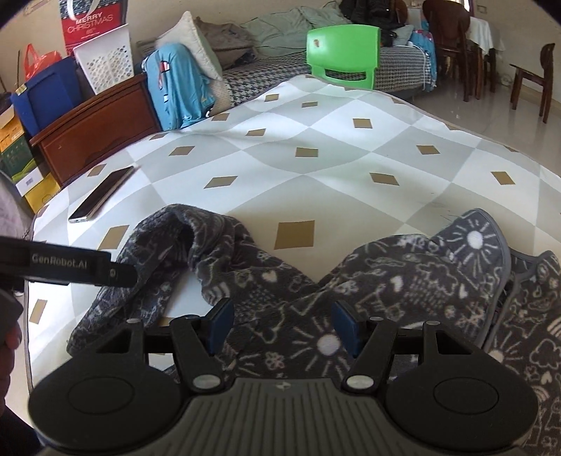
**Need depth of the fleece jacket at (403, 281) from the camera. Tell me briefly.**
0.183 m or so.

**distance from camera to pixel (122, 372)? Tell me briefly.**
Somewhere near 0.053 m.

